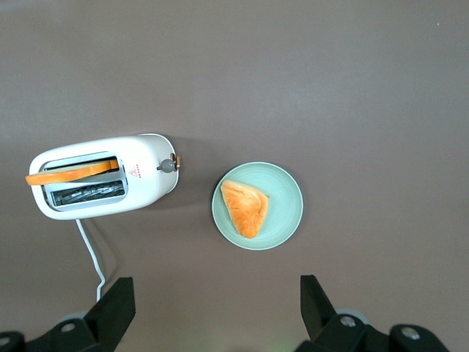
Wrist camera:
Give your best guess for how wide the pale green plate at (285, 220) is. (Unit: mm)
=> 203 millimeters.
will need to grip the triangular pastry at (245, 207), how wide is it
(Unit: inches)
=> 4.0 inches.
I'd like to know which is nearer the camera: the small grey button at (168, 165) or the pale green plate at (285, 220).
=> The small grey button.
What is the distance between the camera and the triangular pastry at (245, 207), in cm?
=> 59.5 centimeters.
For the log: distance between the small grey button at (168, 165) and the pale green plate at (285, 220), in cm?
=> 29.6 centimeters.
